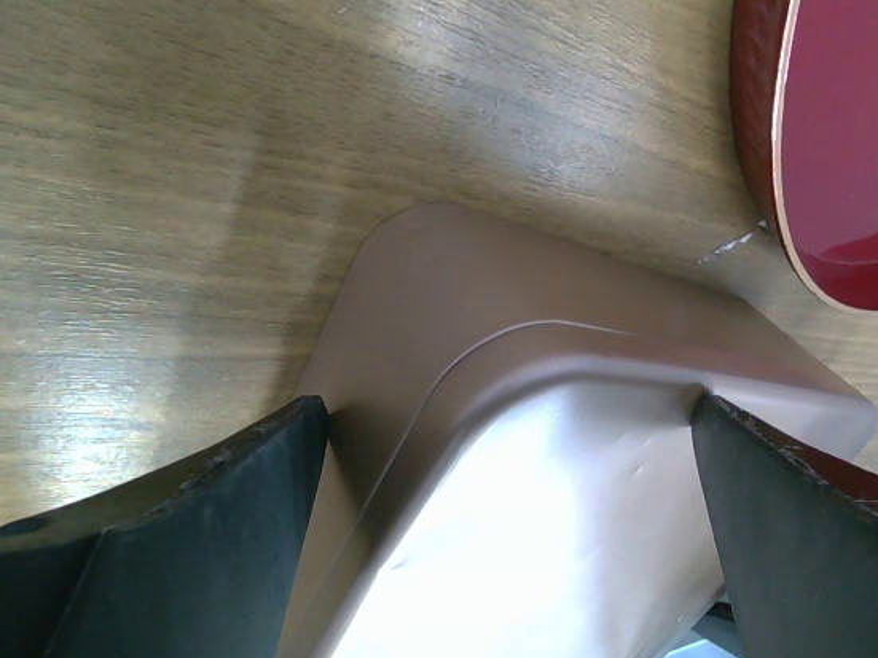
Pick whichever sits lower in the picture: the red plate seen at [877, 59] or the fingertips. the fingertips
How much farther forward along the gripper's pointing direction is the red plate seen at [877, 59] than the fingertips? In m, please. 0.107
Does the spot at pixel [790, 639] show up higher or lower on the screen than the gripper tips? lower
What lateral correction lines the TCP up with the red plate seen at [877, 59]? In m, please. right: 0.117
